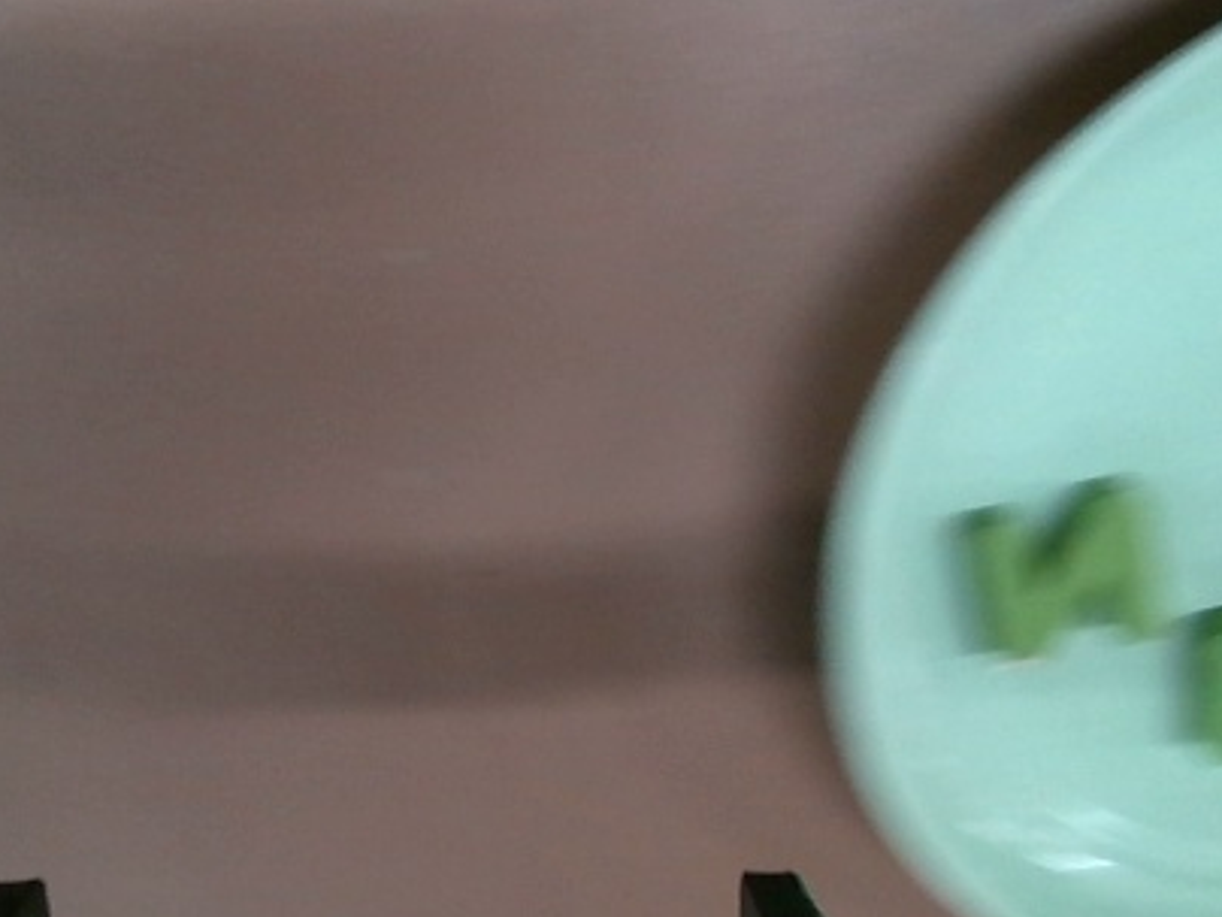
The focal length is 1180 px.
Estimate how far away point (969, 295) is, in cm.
17.2
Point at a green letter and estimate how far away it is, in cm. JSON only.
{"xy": [1087, 570], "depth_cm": 21.0}
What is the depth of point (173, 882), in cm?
26.1
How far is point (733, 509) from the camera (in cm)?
21.9
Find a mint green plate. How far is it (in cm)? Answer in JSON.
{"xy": [1169, 800], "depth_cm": 23.2}
